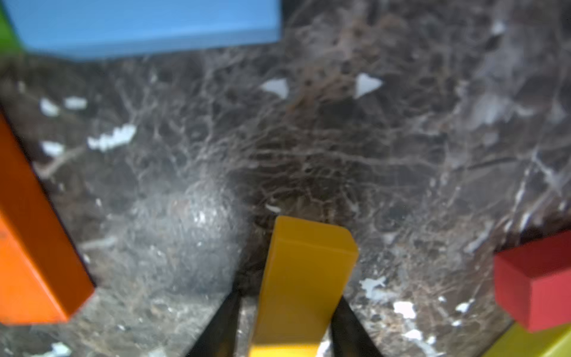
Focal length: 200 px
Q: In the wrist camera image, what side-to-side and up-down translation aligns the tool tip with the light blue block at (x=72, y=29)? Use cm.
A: Left by 4.8 centimeters and up by 9.7 centimeters
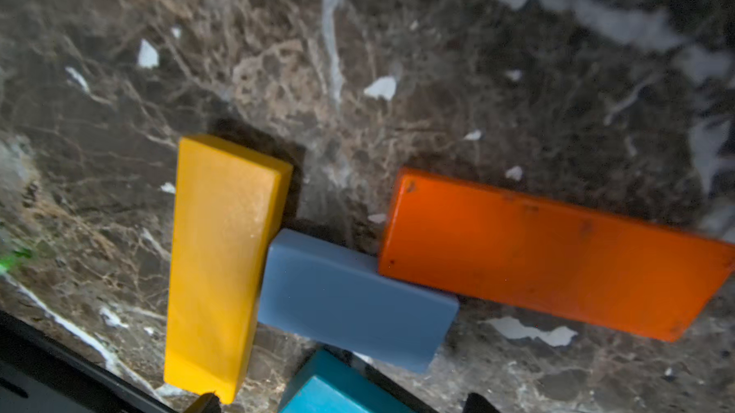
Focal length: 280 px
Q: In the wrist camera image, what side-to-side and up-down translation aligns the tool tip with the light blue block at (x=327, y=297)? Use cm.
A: Left by 0.4 centimeters and up by 3.6 centimeters
